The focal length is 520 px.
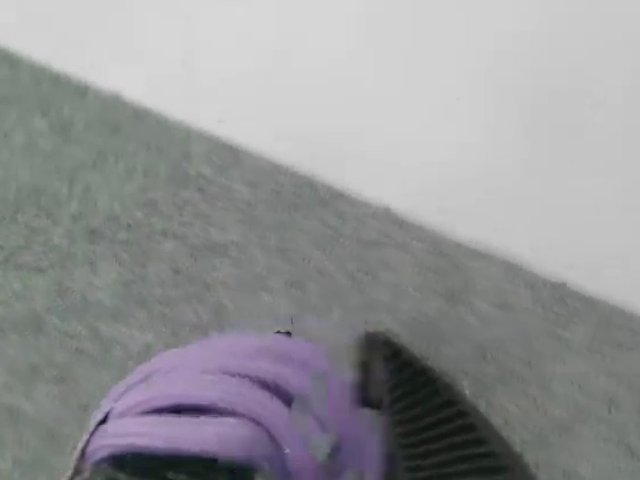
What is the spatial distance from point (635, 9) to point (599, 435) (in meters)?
0.246

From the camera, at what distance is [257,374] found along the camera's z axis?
4.14 inches

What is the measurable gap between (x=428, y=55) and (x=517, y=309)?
0.181 m

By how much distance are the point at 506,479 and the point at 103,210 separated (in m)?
0.311

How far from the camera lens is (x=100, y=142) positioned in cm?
36.3

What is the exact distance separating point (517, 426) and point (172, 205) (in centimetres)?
26.0

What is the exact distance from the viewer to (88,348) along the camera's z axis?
0.288 m

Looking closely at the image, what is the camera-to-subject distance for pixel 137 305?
0.307 m

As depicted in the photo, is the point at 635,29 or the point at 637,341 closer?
the point at 635,29

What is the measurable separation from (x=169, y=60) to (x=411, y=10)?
16.9 cm

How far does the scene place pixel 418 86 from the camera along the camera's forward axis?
1.067ft

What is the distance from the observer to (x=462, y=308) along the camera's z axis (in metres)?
0.352

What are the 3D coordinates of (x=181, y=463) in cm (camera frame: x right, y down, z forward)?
(-2.3, 3.7, 8.6)

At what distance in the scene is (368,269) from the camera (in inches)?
13.86

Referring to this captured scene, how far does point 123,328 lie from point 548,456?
0.261 meters

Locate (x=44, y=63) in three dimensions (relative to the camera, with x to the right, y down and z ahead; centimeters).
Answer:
(-20.2, -12.9, 38.5)

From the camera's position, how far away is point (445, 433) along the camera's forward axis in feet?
0.295

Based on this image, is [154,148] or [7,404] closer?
[7,404]

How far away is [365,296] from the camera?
0.341m

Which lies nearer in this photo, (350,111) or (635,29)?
(635,29)

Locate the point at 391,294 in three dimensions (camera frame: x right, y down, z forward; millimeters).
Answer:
(48, 37, 345)
